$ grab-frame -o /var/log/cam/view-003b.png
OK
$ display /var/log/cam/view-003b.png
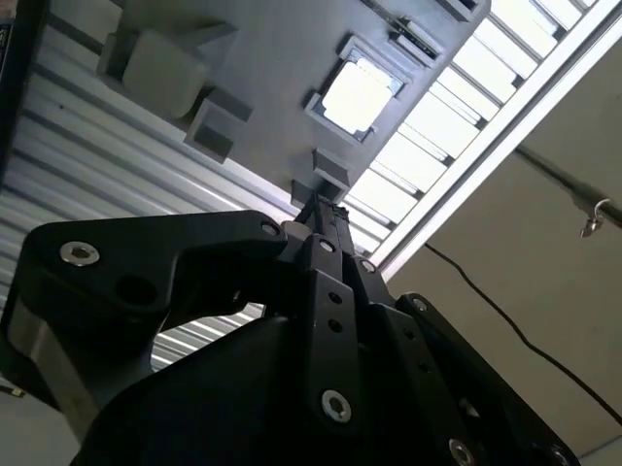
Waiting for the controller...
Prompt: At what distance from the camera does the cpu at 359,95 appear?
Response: 28.7 cm

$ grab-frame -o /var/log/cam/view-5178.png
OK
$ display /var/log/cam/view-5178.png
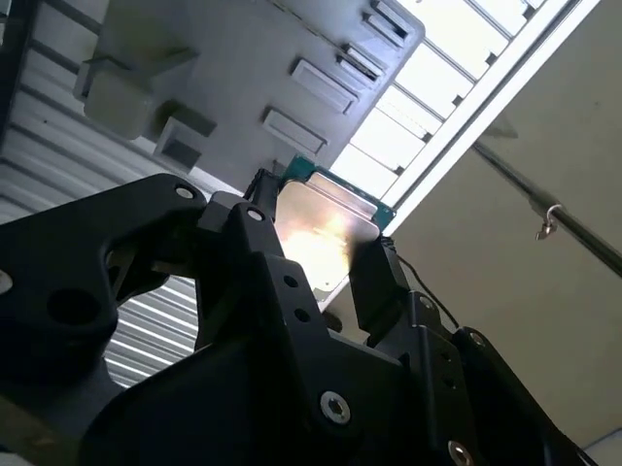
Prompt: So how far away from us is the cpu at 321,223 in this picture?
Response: 14.2 cm

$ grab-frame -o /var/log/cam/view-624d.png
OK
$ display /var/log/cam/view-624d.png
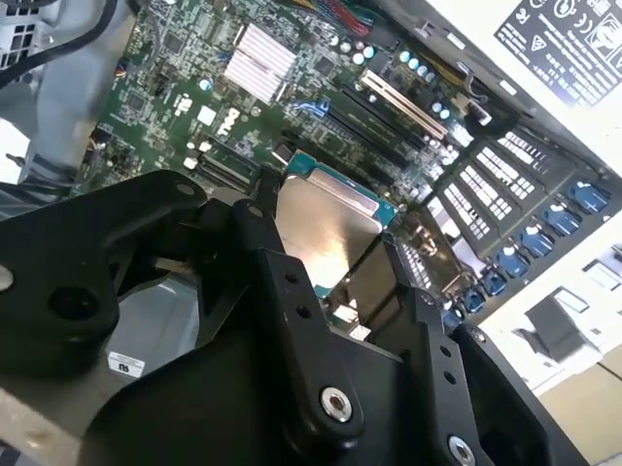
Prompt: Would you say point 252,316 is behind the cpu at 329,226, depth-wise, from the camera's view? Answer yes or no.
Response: no

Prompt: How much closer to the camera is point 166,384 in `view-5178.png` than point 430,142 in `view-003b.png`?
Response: 26.8 cm

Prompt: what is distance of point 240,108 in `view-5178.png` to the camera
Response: 33.2 cm

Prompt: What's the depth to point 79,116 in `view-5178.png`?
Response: 34.1 cm

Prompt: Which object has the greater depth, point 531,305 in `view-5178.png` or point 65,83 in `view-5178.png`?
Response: point 531,305 in `view-5178.png`

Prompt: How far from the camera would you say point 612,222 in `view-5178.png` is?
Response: 135.7 cm

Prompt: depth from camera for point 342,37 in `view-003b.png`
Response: 28.0 cm

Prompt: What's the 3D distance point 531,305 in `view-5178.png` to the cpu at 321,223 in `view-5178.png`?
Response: 165.1 cm

